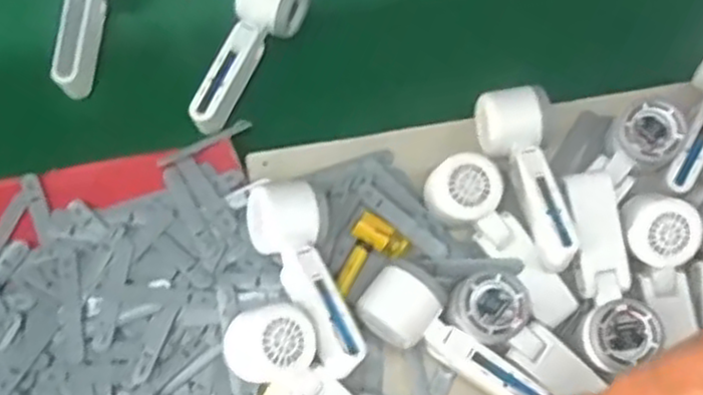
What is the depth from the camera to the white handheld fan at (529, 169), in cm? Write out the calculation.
Edge pixels: (505, 89), (547, 271)
Physical size across the line of sight ~ 16.0 cm
Size in the image = sqrt((547 - 505)**2 + (271 - 89)**2) = 187 px
Focal length ~ 740 px
Depth = focal length * physical size / size in the image = 740 * 16.0 / 187 = 63.3 cm
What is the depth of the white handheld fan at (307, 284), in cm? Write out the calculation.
Edge pixels: (278, 182), (336, 378)
Physical size across the line of sight ~ 16.4 cm
Size in the image = sqrt((336 - 278)**2 + (378 - 182)**2) = 204 px
Depth = focal length * physical size / size in the image = 740 * 16.4 / 204 = 59.5 cm
